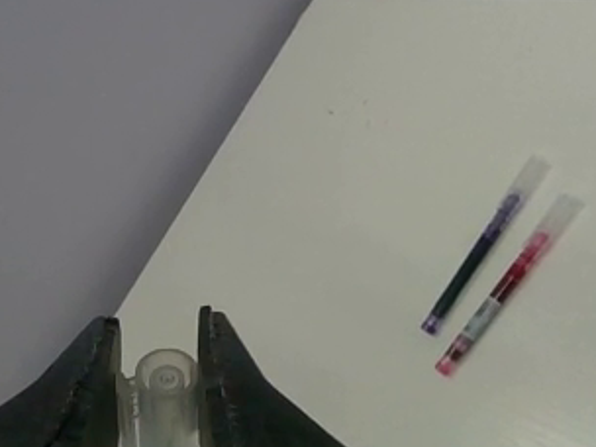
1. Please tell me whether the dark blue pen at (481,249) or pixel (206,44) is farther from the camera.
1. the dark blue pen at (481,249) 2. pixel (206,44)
2
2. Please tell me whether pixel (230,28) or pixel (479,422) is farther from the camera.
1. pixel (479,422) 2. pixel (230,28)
2
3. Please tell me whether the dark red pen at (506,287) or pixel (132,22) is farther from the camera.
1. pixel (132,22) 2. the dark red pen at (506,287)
1
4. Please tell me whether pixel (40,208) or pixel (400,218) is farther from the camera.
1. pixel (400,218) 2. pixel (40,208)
2
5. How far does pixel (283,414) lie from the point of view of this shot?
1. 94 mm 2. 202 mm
1
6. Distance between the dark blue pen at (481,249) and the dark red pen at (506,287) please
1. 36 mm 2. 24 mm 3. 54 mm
1
